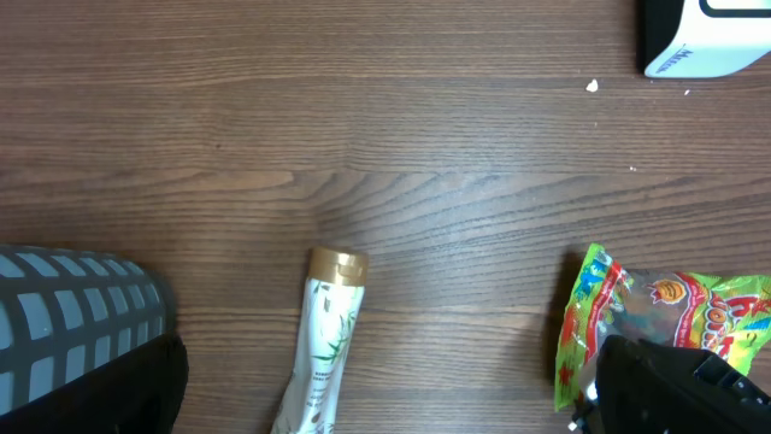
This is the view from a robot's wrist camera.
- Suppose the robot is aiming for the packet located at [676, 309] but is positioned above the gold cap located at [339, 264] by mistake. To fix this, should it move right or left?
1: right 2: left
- 1: right
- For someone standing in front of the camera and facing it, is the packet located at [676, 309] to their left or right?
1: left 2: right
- 1: left
